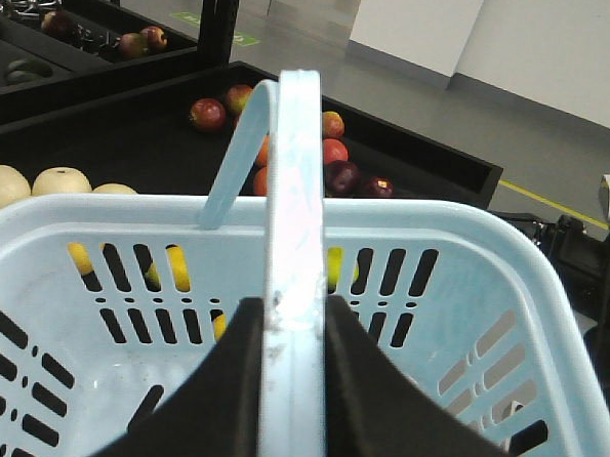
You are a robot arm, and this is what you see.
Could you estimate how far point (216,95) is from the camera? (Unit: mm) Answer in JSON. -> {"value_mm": 1293}
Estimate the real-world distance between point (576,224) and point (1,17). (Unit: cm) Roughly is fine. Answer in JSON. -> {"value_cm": 138}
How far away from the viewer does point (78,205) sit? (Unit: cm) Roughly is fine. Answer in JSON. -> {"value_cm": 24}
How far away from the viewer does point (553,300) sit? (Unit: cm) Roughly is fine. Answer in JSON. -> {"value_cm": 22}
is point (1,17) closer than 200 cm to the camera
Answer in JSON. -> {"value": true}
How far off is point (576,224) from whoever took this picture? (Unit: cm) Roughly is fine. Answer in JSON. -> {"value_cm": 46}
